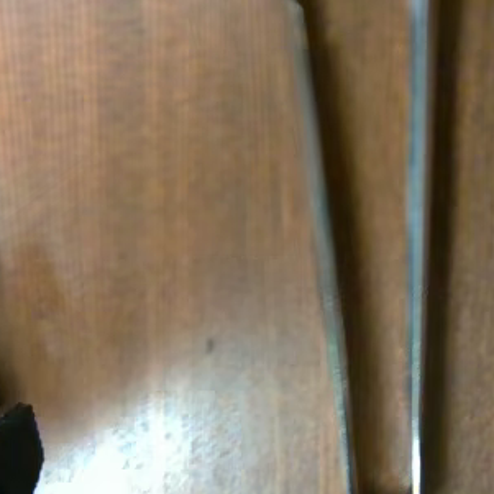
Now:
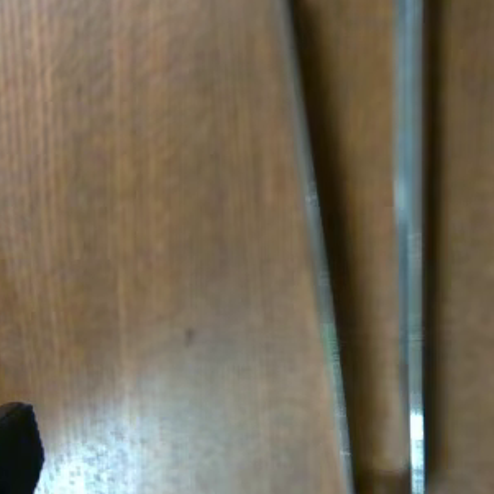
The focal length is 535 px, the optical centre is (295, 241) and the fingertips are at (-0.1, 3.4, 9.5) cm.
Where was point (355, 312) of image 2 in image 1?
[366, 335]
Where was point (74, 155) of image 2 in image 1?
[112, 174]
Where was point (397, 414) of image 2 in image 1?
[404, 433]
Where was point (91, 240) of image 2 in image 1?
[124, 251]
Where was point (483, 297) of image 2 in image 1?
[493, 329]
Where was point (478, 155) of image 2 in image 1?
[491, 189]
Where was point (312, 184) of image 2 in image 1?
[325, 208]
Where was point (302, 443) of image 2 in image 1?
[313, 452]
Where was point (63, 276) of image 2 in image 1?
[100, 282]
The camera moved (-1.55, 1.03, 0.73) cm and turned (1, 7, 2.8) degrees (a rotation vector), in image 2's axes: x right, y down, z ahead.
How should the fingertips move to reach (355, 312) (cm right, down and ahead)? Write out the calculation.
Match in image 1: (366, 335)
Lens distortion: small
With the camera's turn undone = (366, 335) rotated by (-1, -7, -2.8) degrees = (305, 342)
Parallax in x = 305 − 355 = -50 px
Pixels from centre = 305 − 295 = 10 px
Depth = (focal length × move right − pixels from centre × move ahead) ÷ parallax = (535 × (-1.55) − 10 × 0.73) ÷ (-50) = (-829.25 − 7.3) ÷ (-50) = -836.55 ÷ (-50) = 16.7 cm
Right of the camera = (x − centre x) × depth ÷ focal length = (355 − 295) × 16.7 ÷ 535 = 1.9 cm
Down from the camera = (y − centre y) × depth ÷ focal length = (312 − 241) × 16.7 ÷ 535 = 2.2 cm
From the fingertips = (right, down, depth) − fingertips = (1.9, 2.2, 16.7) − (-0.1, 3.4, 9.5) = (2.0, -1.2, 7.2) cm
Would closing now pinch that exact spot? no
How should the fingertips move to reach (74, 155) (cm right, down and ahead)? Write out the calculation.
Match in image 1: (112, 174)
Lens distortion: small
With the camera's turn undone = (112, 174) rotated by (-1, -7, -2.8) degrees = (33, 191)
Parallax in x = 33 − 74 = -41 px
Pixels from centre = 33 − 295 = -262 px
Depth = (focal length × move right − pixels from centre × move ahead) ÷ parallax = (535 × (-1.55) − (-262) × 0.73) ÷ (-41) = (-829.25 − (-191.26)) ÷ (-41) = -637.99 ÷ (-41) = 15.6 cm
Right of the camera = (x − centre x) × depth ÷ focal length = (74 − 295) × 15.6 ÷ 535 = -6.4 cm
Down from the camera = (y − centre y) × depth ÷ focal length = (155 − 241) × 15.6 ÷ 535 = -2.5 cm
From the fingertips = (right, down, depth) − fingertips = (-6.4, -2.5, 15.6) − (-0.1, 3.4, 9.5) = (-6.3, -5.9, 6.1) cm
Would closing now pinch that exact spot? no
